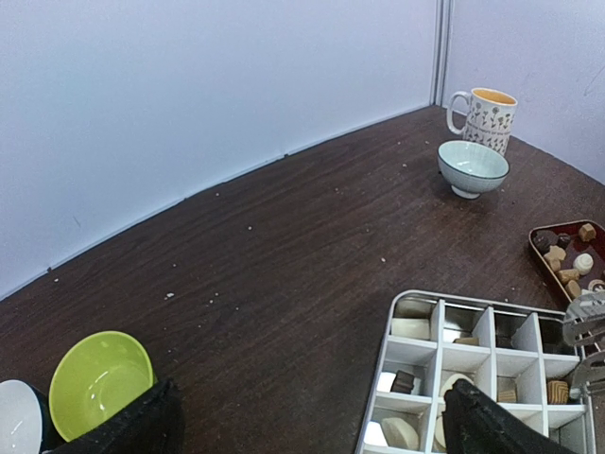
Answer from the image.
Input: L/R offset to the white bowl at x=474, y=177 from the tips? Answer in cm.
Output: Right by 21.3 cm.
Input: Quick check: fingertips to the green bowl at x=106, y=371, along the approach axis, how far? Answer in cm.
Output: Approximately 10.7 cm.
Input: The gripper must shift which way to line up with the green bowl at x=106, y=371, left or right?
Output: Left.
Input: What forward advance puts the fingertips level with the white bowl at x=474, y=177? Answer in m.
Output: Approximately 0.318 m.
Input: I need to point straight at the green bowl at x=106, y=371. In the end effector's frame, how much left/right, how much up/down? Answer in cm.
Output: Left by 20.3 cm, then down by 13.6 cm.
